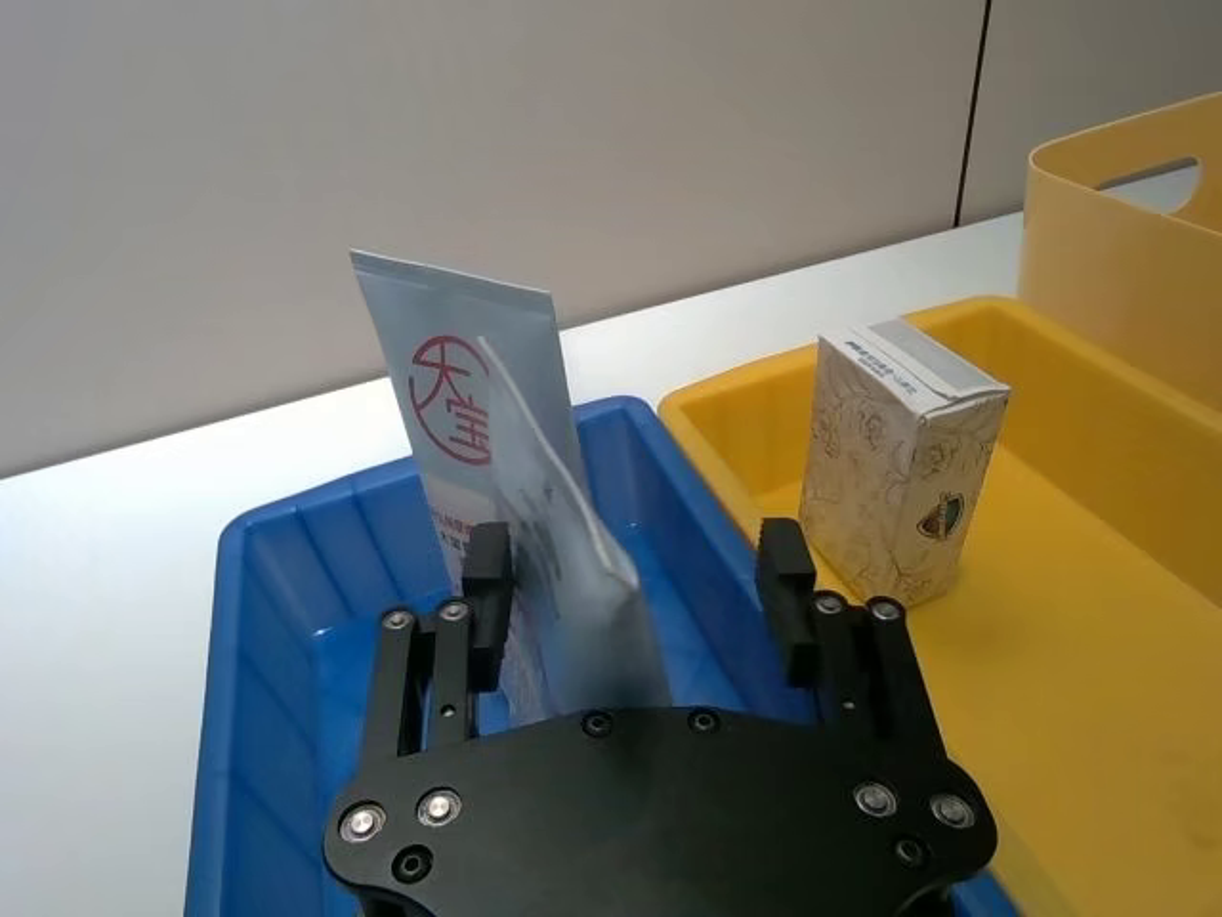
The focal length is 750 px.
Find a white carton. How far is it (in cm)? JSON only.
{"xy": [905, 428], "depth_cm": 24.3}
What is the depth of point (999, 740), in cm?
25.3
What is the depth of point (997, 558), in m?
0.314
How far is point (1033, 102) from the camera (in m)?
0.541
